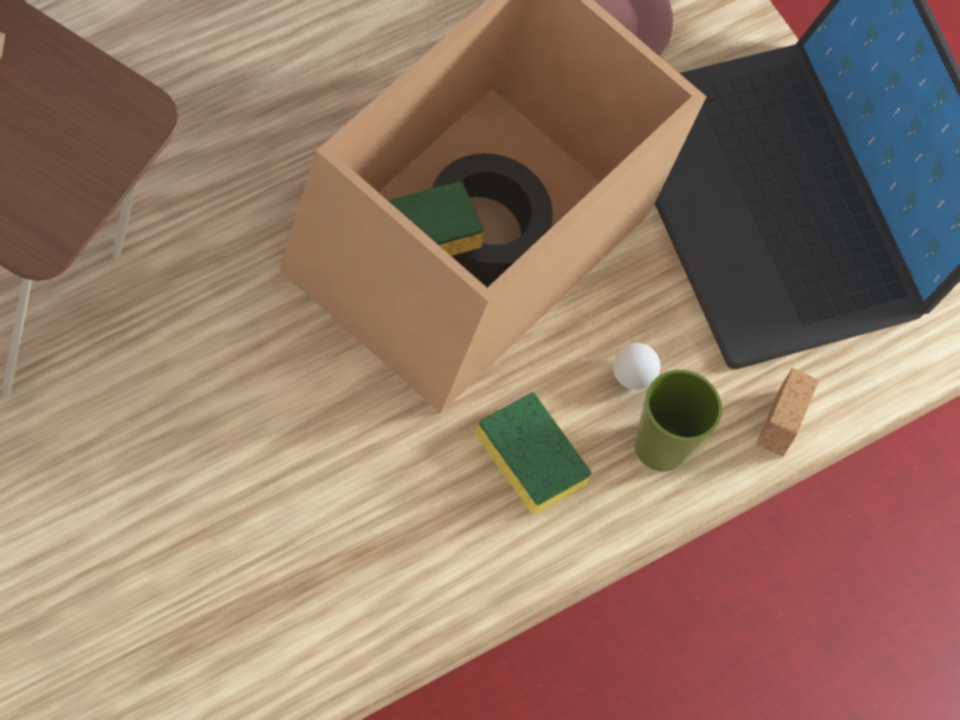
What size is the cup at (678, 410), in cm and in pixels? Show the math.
Physical span ≈ 9.5 cm
Edges: (637, 453), (707, 380)
Apparent span = √((707 − 637)² + (453 − 380)²) = 101 px
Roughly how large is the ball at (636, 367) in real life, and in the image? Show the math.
Physical span ≈ 4.2 cm
Edges: (636, 343), (636, 389)
Apparent span = 389 − 343 = 46 px
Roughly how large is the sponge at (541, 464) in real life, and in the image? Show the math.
Physical span ≈ 9.8 cm
Edges: (502, 409), (564, 496)
Apparent span = √((564 − 502)² + (496 − 409)²) = 107 px
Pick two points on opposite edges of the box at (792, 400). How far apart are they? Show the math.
Physical span ≈ 7.7 cm
Edges: (771, 450), (804, 373)
Apparent span = √((804 − 771)² + (450 − 373)²) = 84 px
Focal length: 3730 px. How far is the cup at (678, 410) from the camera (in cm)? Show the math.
Depth = focal length × physical span ÷ apparent span = 3730 × 9.5 ÷ 101 = 350.8 cm
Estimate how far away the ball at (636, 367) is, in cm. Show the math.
Depth = focal length × physical span ÷ apparent span = 3730 × 4.2 ÷ 46 = 340.6 cm
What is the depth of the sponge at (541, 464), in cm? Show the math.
Depth = focal length × physical span ÷ apparent span = 3730 × 9.8 ÷ 107 = 341.6 cm
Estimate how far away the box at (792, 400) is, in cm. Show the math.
Depth = focal length × physical span ÷ apparent span = 3730 × 7.7 ÷ 84 = 341.9 cm
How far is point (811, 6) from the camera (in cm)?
442.8
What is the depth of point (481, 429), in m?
3.349
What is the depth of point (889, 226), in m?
3.526
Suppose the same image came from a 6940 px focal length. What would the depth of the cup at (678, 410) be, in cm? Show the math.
Depth = focal length × physical span ÷ apparent span = 6940 × 9.5 ÷ 101 = 652.8 cm
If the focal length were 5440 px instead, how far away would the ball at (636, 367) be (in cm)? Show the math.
Depth = focal length × physical span ÷ apparent span = 5440 × 4.2 ÷ 46 = 496.7 cm
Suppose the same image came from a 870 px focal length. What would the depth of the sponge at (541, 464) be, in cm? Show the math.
Depth = focal length × physical span ÷ apparent span = 870 × 9.8 ÷ 107 = 79.7 cm
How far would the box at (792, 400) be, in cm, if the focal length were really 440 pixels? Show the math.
Depth = focal length × physical span ÷ apparent span = 440 × 7.7 ÷ 84 = 40.3 cm
